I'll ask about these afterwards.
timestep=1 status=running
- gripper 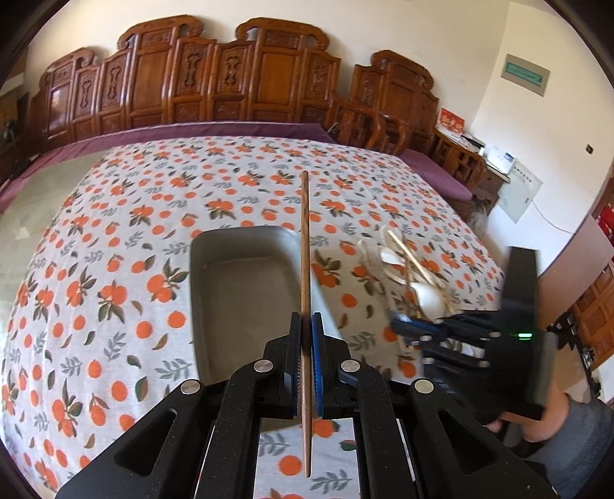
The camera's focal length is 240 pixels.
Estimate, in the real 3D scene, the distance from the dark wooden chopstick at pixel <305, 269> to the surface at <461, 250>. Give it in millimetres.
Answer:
approximately 461 mm
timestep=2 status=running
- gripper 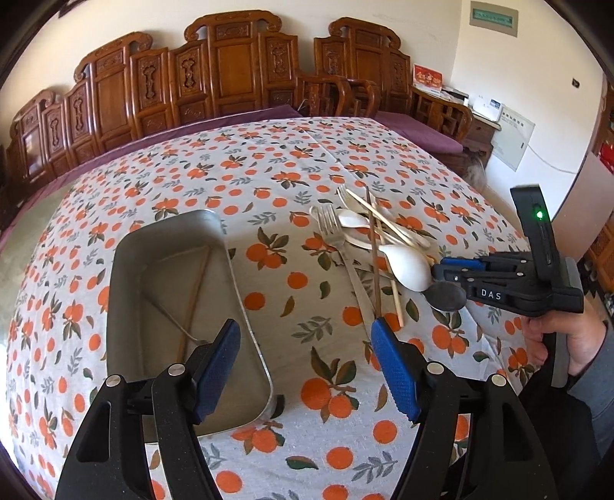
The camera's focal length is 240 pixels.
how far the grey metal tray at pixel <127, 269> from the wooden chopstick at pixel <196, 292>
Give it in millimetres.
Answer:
approximately 85 mm
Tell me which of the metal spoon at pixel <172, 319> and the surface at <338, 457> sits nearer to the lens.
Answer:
the surface at <338, 457>
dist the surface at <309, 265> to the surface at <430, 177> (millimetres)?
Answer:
approximately 363 mm
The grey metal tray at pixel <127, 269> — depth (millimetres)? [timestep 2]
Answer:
approximately 200 mm
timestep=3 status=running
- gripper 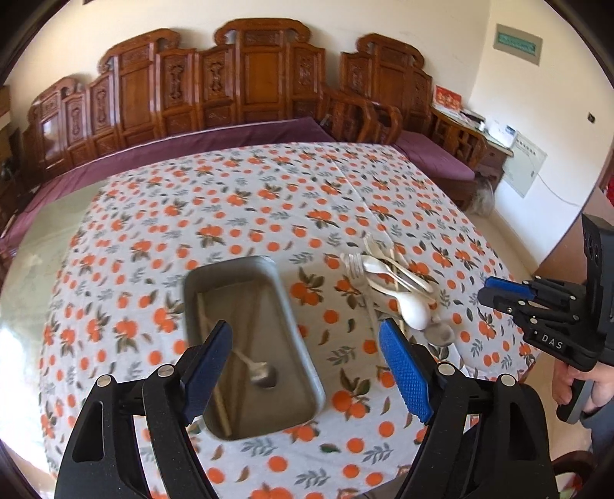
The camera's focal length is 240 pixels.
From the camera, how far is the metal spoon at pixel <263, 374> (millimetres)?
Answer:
approximately 232 mm
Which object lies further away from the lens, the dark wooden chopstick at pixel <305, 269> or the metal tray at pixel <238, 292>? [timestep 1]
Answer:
the metal tray
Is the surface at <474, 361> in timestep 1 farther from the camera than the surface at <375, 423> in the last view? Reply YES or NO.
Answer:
NO
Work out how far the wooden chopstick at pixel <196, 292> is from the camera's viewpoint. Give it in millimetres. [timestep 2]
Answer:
approximately 224 mm
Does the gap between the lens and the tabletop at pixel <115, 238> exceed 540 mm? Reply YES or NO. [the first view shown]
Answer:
NO
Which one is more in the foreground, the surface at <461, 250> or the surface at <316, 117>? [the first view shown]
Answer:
the surface at <461, 250>
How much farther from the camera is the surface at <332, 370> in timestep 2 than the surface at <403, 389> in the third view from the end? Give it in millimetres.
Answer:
114 mm
